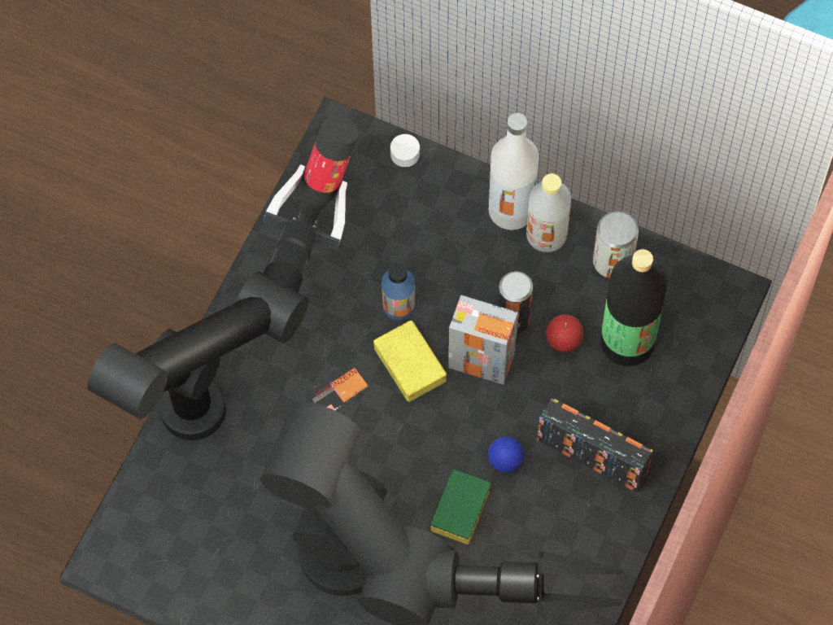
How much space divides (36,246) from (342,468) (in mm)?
1753

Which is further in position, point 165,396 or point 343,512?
point 165,396

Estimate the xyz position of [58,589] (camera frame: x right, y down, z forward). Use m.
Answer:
(-0.692, 0.535, 4.637)

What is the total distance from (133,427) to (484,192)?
112.0 centimetres

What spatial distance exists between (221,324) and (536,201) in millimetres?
581

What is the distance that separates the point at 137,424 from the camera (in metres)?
4.776

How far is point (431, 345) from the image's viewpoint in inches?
152.64

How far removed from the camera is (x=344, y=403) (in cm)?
383.6

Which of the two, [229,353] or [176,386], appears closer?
[176,386]

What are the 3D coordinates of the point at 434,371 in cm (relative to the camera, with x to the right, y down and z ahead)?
(2.9, 9.4, 381.8)

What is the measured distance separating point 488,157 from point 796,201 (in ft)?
2.102

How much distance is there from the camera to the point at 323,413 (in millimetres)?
3350

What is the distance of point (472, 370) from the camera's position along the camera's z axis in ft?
12.591

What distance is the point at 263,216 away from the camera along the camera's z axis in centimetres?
397.4

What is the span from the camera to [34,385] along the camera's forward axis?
4.812 m

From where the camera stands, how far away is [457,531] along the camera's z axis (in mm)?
3714

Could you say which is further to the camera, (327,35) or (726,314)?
(327,35)
